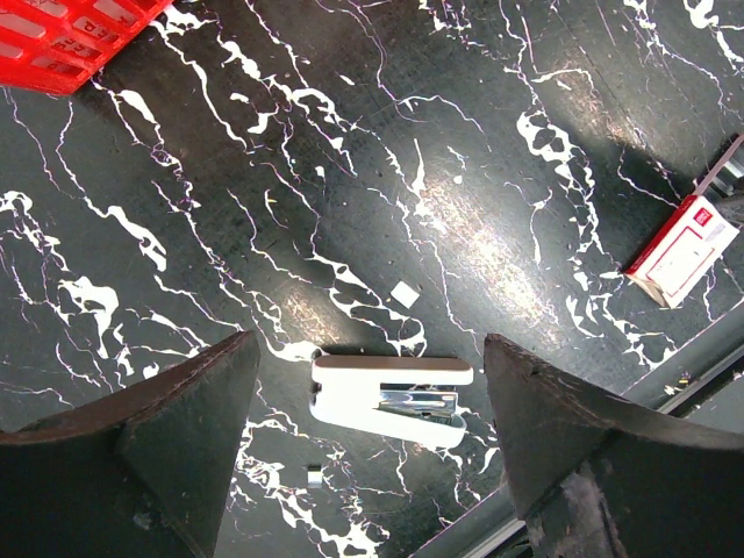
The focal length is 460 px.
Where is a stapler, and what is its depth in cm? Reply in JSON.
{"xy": [401, 398], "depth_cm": 29.5}
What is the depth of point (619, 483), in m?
0.067
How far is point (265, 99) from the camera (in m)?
0.287
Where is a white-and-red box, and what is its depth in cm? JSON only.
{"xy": [695, 235], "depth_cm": 29.9}
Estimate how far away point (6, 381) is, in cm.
30.7
